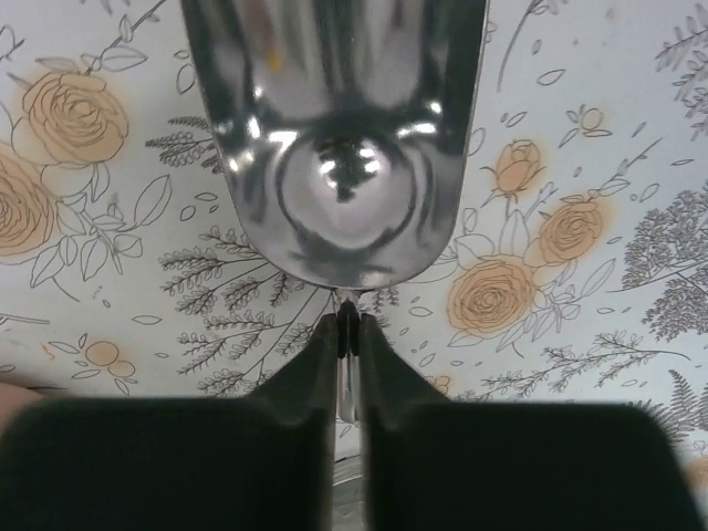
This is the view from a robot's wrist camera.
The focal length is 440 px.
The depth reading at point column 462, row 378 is 8.1 inches.
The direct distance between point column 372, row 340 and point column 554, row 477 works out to 3.5 inches.
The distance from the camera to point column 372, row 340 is 4.7 inches.
